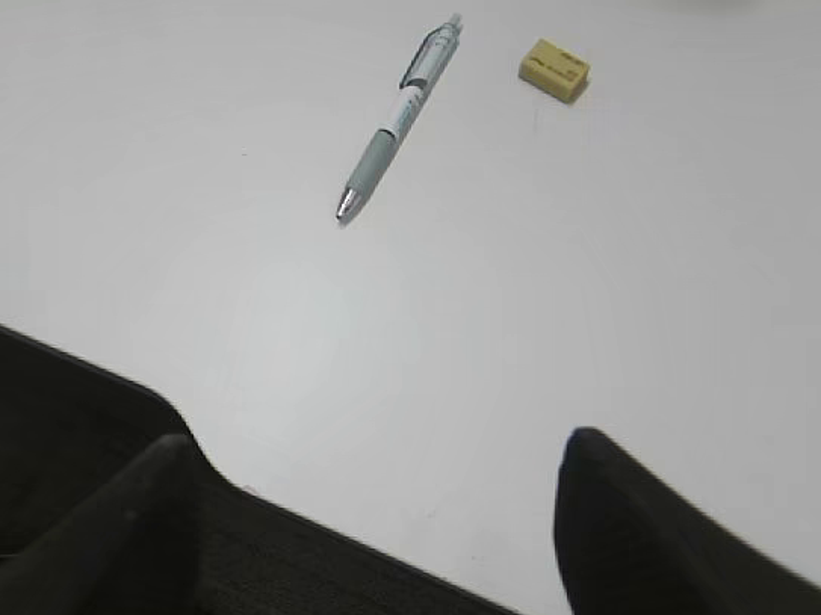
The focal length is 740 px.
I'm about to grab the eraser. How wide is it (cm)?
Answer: 2.5 centimeters
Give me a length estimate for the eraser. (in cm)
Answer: 3.6 centimeters
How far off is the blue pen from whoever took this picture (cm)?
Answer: 38.3 centimeters
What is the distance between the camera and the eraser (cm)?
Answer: 39.7 centimeters
